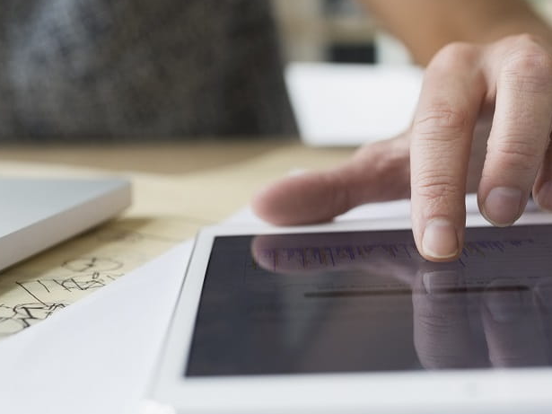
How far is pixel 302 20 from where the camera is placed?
8.69 ft

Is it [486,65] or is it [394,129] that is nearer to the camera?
[486,65]

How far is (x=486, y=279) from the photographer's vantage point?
338mm

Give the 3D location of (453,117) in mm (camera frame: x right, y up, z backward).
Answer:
(83, 42, -409)

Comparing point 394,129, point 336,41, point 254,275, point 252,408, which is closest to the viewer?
point 252,408

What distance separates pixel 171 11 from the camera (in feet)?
2.74

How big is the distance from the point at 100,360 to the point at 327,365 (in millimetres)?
84

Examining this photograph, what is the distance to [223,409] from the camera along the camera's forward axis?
9.0 inches

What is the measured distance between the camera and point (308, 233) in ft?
1.43

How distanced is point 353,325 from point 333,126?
4.27ft

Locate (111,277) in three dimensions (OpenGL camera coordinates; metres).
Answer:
(-0.08, -0.03, -0.40)

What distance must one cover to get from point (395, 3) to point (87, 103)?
0.31m

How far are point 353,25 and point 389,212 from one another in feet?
6.88

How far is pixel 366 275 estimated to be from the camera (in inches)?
13.8

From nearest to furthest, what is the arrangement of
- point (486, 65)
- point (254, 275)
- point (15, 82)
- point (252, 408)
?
point (252, 408), point (254, 275), point (486, 65), point (15, 82)

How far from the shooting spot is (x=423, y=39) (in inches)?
27.4

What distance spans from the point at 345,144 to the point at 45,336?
0.52 metres

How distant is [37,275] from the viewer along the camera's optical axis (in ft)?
1.32

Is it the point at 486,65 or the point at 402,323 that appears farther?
the point at 486,65

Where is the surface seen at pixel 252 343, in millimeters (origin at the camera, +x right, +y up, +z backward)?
(-7, -43, -269)

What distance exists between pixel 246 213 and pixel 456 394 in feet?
0.97

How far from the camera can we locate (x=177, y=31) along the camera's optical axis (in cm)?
85

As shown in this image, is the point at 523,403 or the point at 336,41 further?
the point at 336,41
